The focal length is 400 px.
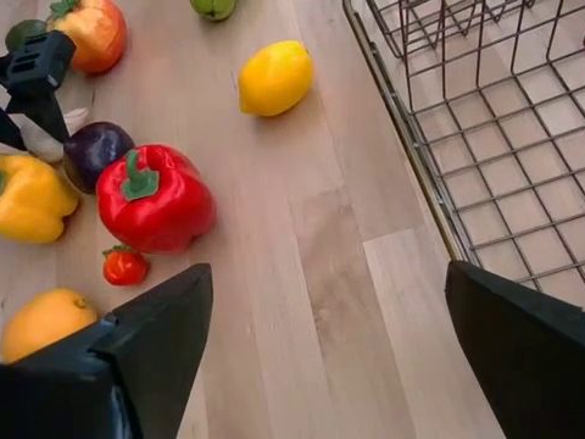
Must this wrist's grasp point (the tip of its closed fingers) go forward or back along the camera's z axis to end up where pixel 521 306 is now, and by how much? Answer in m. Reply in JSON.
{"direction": "back", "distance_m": 0.032}

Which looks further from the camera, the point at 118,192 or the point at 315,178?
the point at 315,178

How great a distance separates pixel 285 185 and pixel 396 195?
3.53 inches

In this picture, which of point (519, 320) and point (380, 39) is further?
point (380, 39)

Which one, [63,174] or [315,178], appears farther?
[63,174]

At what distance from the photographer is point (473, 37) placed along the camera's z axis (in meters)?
0.322

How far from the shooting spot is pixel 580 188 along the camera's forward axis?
26.3cm

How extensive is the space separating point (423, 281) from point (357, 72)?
187 mm

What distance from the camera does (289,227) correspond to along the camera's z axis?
0.316m

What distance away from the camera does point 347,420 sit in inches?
10.24

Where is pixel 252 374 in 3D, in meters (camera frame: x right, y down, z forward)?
(-0.029, 0.113, 0.287)

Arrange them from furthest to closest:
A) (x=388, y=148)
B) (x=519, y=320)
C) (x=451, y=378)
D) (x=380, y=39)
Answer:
1. (x=380, y=39)
2. (x=388, y=148)
3. (x=451, y=378)
4. (x=519, y=320)

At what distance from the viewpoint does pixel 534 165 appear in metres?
0.277

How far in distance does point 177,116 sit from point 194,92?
3.0 cm

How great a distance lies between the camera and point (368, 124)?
325 millimetres

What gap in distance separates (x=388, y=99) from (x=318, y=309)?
0.178m

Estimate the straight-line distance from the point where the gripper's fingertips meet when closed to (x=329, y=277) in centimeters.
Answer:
18.7

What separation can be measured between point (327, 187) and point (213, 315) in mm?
135

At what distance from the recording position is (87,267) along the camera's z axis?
0.362 metres

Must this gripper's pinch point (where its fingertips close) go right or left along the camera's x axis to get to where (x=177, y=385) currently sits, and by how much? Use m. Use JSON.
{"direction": "left", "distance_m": 0.034}

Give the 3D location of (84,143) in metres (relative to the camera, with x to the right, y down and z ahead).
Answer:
(-0.181, -0.066, 0.341)

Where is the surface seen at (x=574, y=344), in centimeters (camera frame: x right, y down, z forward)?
(4.6, 2.0, 6.4)

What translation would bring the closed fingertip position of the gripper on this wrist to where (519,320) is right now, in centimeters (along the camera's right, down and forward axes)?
(3.5, 0.1, -3.3)

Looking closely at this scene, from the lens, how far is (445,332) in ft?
0.852

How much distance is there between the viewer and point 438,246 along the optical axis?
27.8 centimetres

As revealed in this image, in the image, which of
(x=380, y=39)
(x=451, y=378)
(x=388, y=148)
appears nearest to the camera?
(x=451, y=378)

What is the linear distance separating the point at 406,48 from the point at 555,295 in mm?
214
